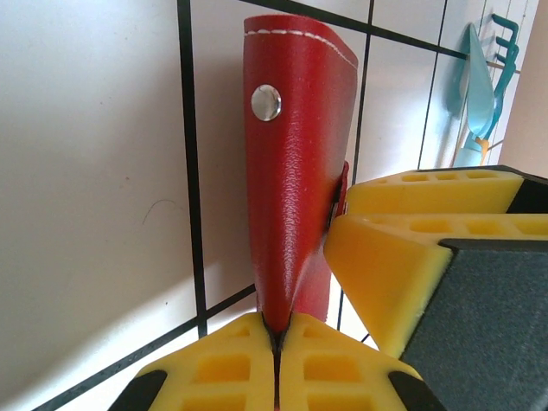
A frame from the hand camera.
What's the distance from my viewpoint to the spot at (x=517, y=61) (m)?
0.465
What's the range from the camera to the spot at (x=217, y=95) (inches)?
3.9
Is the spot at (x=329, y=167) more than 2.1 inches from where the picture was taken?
yes
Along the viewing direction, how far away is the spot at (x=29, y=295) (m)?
0.074
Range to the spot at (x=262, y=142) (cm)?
7.2
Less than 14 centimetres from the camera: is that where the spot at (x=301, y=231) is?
yes
